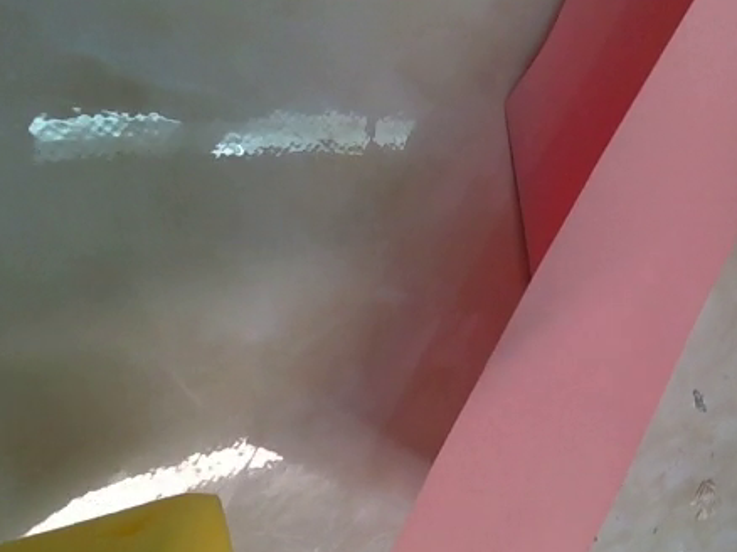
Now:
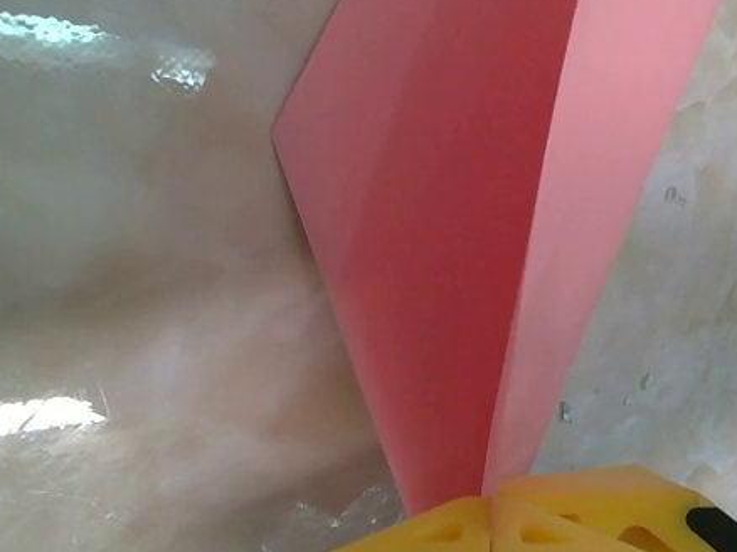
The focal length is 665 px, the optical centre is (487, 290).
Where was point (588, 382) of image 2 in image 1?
[716, 369]
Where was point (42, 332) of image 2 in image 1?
[250, 385]
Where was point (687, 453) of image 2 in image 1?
out of view
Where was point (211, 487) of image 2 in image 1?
[398, 512]
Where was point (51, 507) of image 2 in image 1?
[271, 546]
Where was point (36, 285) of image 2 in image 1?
[241, 342]
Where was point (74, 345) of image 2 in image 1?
[276, 393]
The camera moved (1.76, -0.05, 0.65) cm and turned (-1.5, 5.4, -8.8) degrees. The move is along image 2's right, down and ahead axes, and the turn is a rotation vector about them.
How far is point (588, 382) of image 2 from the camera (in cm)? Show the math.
Same point in image 1: (716, 369)
Lens distortion: small
Without the rotation = (716, 369) rotated by (1.5, -5.4, 8.8) degrees = (635, 378)
Shift in x = 635 - 588 = 47 px
Pixels from centre = 635 - 487 = 148 px
Depth = (focal length × move right - pixels from centre × move ahead) / shift = (665 × 1.76 - 148 × 0.65) / 47 = (1170.4 - 96.2) / 47 = 1074.2 / 47 = 22.9 cm
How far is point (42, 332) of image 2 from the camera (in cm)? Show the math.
Same point in image 1: (250, 385)
Lens distortion: small
Without the rotation = (250, 385) rotated by (1.5, -5.4, 8.8) degrees = (167, 327)
Shift in x = 167 - 42 = 125 px
Pixels from centre = 167 - 487 = -320 px
Depth = (focal length × move right - pixels from centre × move ahead) / shift = (665 × 1.76 - (-320) × 0.65) / 125 = (1170.4 - (-208)) / 125 = 1378.4 / 125 = 11.0 cm
